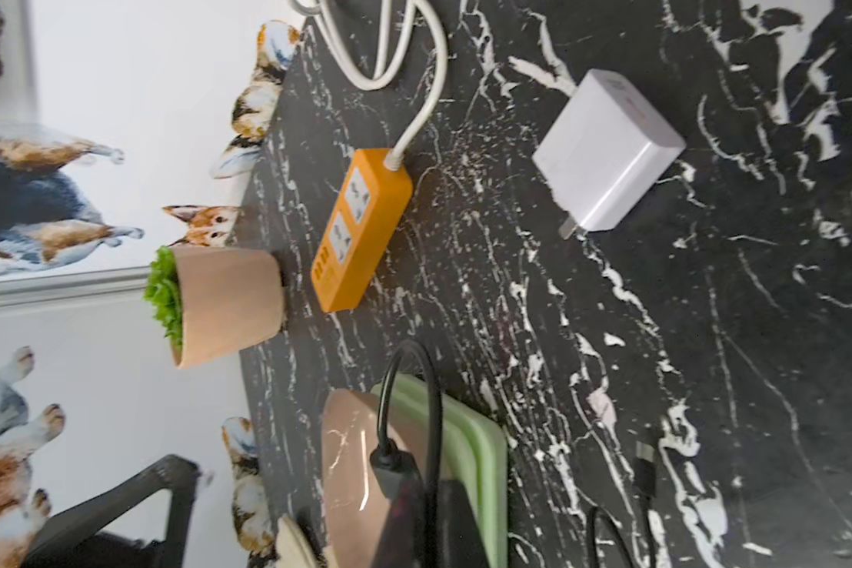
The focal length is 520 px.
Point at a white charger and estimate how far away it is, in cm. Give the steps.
Pixel: (610, 147)
Edges: (554, 122), (640, 198)
Span in pixels = √((640 − 554)² + (198 − 122)²) = 115 px
Physical span ≈ 5.1 cm
Depth = focal length × physical span / span in pixels = 520 × 5.1 / 115 = 23.1 cm
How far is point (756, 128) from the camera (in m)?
0.203
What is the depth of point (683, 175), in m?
0.228
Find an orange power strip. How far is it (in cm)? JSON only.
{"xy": [375, 195], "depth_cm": 39.5}
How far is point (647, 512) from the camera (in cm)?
25.1
